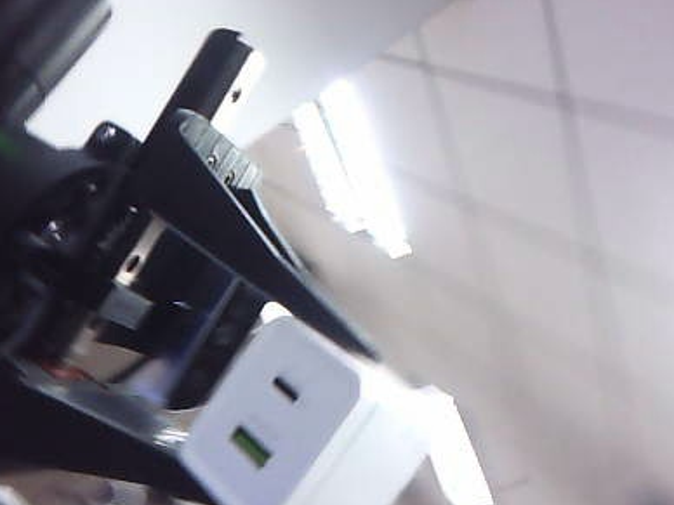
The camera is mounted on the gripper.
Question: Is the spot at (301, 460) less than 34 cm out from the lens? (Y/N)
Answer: Y

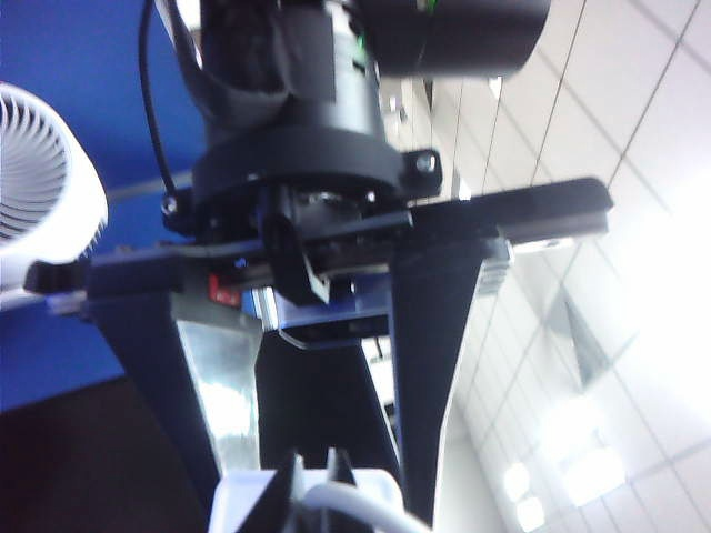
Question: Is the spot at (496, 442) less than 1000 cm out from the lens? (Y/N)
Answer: Y

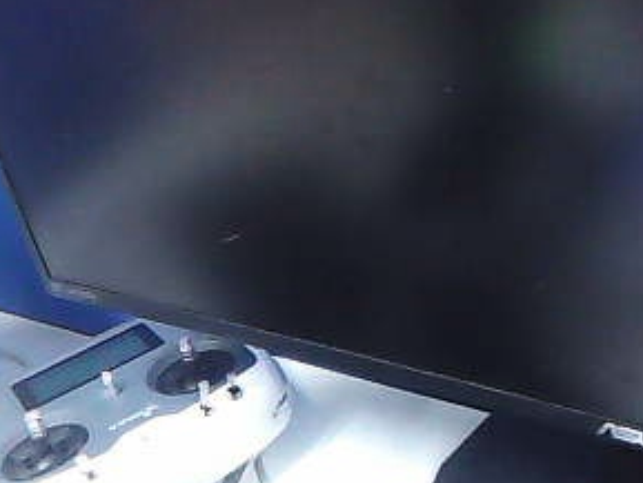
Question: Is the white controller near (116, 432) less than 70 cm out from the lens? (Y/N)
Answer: Y

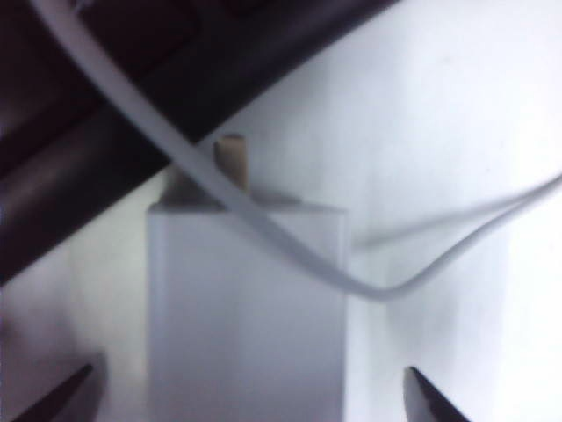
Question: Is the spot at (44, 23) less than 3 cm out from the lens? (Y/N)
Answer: N

